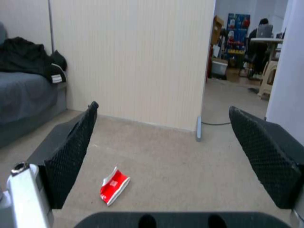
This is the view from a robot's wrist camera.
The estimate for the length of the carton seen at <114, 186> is 15.1 centimetres.
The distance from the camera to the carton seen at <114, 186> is 71.8 centimetres.
